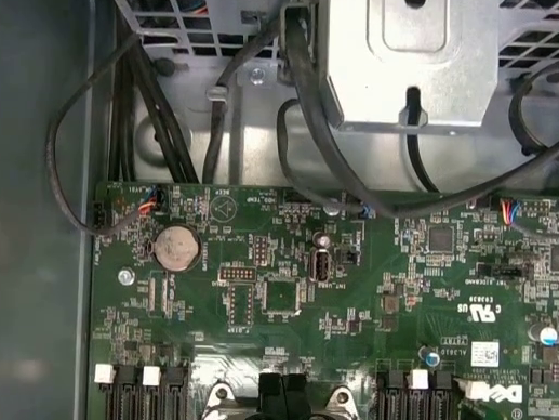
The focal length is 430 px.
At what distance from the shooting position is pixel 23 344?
0.141 meters

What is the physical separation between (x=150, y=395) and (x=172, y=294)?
46mm

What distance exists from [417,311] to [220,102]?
0.139m

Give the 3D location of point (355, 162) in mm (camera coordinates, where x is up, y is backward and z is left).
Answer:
(23, -218, -38)

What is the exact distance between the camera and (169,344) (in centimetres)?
19.4

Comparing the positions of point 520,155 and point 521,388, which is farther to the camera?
point 520,155

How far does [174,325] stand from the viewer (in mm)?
195

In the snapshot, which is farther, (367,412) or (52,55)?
(367,412)

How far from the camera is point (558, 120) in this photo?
0.225 m

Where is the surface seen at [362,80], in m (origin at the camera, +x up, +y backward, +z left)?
(0.036, -0.122, -0.023)

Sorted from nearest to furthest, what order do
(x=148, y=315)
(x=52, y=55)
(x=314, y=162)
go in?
1. (x=52, y=55)
2. (x=148, y=315)
3. (x=314, y=162)

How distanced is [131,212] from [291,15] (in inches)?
3.94

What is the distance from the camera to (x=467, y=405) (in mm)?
184

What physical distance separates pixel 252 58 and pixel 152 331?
0.454 feet

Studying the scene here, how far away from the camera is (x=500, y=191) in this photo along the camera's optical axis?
200 millimetres

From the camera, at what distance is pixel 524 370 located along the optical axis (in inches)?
7.95

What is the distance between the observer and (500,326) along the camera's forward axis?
0.203 metres
